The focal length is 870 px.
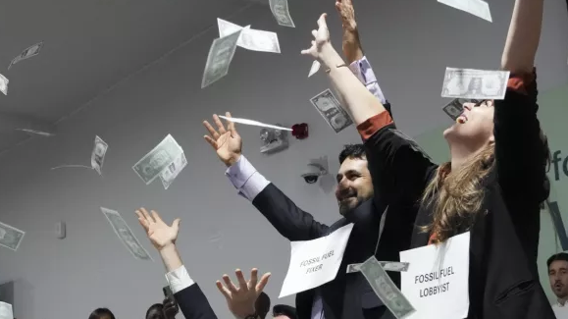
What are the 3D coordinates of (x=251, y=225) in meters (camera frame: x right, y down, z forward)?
(-0.21, 0.44, 5.75)

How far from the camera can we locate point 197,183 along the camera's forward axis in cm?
629

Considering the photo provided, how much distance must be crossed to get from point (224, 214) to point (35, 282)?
9.60ft

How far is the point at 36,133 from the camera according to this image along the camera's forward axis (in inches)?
324

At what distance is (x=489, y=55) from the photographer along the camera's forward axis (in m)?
4.26

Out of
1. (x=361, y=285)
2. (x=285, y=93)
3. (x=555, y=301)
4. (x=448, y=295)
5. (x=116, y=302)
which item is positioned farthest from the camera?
(x=116, y=302)

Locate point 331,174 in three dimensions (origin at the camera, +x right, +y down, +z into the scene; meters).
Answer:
(0.28, 0.09, 5.17)

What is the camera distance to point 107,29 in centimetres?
635

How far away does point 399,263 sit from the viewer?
1532 millimetres

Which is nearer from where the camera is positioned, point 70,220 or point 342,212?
point 342,212

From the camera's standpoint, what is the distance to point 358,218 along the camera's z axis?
2.14m

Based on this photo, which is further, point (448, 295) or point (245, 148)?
point (245, 148)

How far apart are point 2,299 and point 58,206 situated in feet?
4.04

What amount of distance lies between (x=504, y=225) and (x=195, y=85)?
5.21 meters

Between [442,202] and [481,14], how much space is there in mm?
964

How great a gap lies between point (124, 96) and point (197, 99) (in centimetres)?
107

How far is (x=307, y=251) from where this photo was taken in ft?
6.59

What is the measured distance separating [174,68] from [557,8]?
341cm

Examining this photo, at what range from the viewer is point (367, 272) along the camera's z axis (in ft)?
5.11

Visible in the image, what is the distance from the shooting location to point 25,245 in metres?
8.30

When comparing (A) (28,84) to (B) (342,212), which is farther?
(A) (28,84)

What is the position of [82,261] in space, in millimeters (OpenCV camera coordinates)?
(-1704, 866, 7425)

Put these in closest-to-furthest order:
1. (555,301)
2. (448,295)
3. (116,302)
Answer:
(448,295), (555,301), (116,302)
